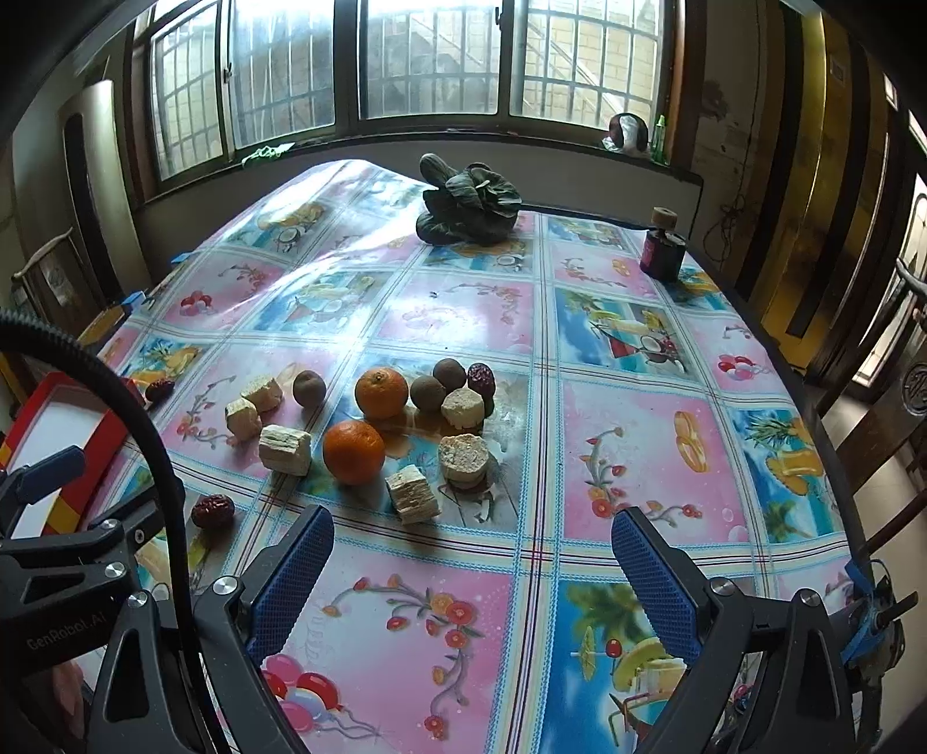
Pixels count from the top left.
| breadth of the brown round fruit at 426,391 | 2.2 centimeters |
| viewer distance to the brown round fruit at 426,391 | 21.9 centimeters |
